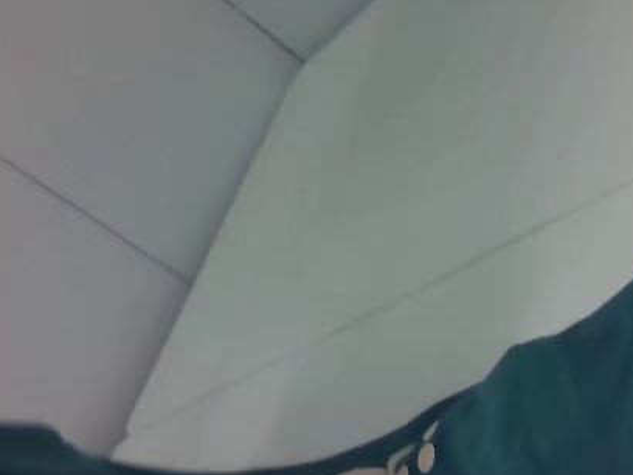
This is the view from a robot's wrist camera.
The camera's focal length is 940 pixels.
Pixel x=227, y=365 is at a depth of 81.9 centimeters.
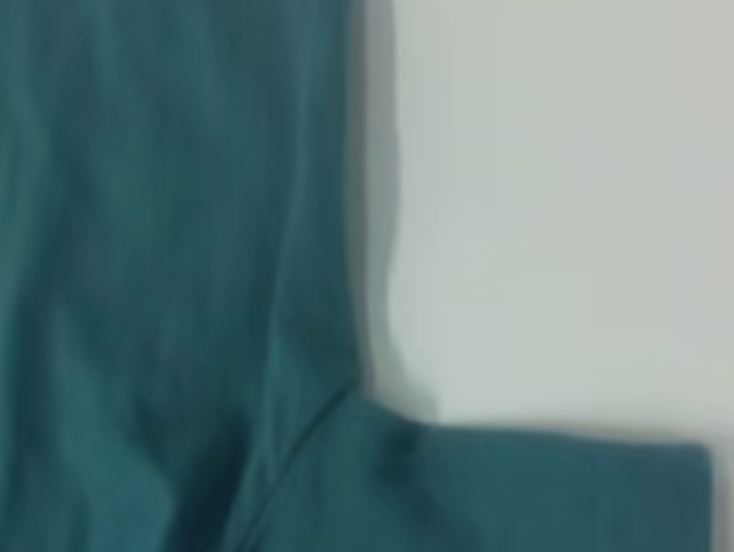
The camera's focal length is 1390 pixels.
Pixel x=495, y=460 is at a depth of 27.4 centimeters.
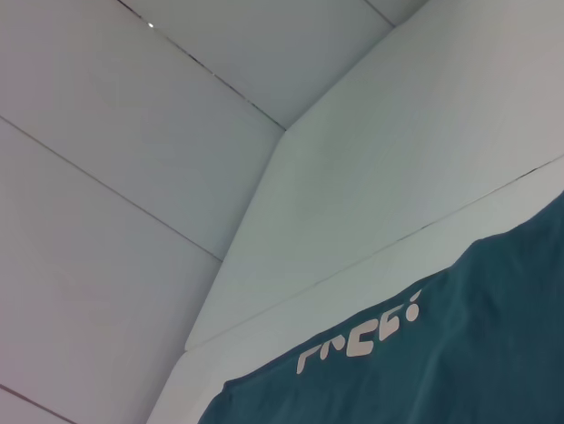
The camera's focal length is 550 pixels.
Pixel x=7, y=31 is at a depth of 101.6 centimeters.
